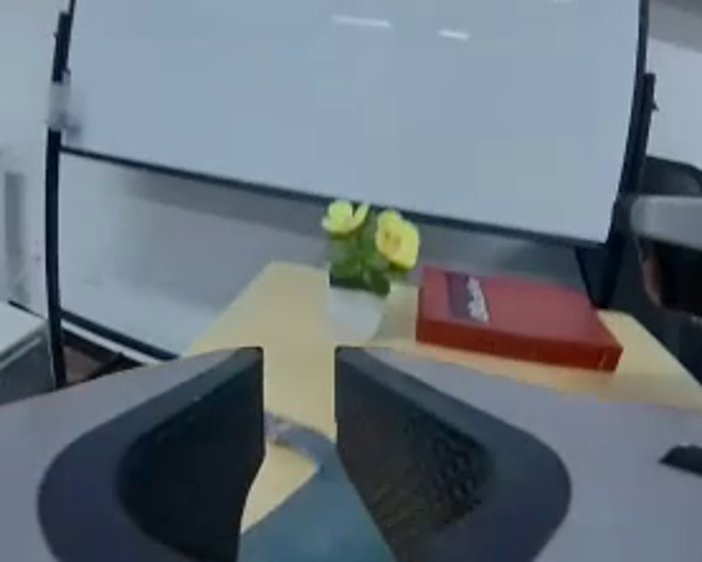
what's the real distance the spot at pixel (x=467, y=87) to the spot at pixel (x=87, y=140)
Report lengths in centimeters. Roughly 81.3 centimeters
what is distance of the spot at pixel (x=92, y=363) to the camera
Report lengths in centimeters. Roughly 137.2 centimeters
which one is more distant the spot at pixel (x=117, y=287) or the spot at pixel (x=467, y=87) The spot at pixel (x=117, y=287)
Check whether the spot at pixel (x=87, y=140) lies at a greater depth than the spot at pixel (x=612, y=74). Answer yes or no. Yes
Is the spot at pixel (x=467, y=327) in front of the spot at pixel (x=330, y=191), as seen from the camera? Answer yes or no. Yes
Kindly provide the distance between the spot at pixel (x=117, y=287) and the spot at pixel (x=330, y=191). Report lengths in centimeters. Roughly 94.6 centimeters
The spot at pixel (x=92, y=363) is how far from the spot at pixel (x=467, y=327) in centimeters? Roughly 148.2 centimeters
